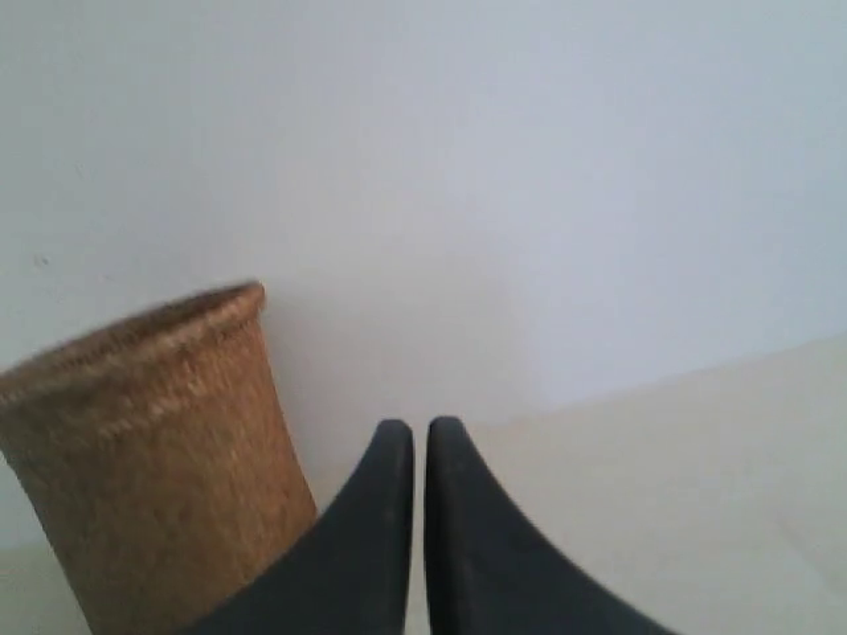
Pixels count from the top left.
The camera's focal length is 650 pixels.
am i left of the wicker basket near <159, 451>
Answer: nope
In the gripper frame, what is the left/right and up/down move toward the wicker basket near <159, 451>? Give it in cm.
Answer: Go 18.9 cm left and 21.0 cm down.
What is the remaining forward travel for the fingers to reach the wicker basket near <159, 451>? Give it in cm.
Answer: The wicker basket near <159, 451>: 31.4 cm.
